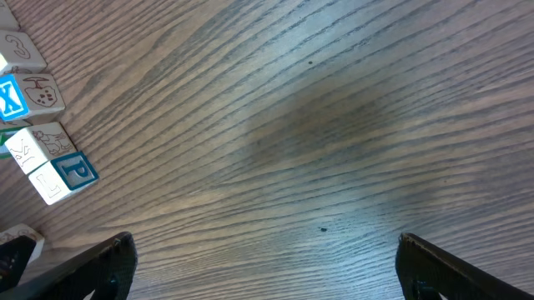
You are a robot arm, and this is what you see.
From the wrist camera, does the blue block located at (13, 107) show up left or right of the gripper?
Left
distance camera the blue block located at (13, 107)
20.2cm
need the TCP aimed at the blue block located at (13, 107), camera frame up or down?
Up
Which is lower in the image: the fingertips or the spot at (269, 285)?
The spot at (269, 285)
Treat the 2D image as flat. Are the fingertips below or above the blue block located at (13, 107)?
Below
